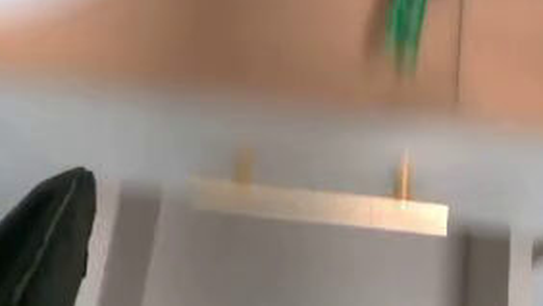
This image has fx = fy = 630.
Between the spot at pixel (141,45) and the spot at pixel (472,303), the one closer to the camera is the spot at pixel (141,45).
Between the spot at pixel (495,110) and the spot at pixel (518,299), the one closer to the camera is the spot at pixel (495,110).
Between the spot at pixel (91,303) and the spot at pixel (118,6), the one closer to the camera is the spot at pixel (118,6).
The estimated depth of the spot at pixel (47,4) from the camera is 27.3 centimeters.
